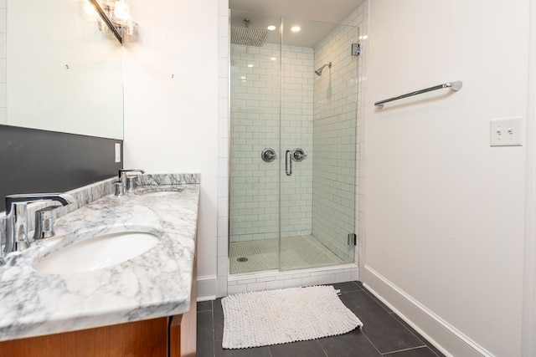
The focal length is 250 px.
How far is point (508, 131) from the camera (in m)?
1.102
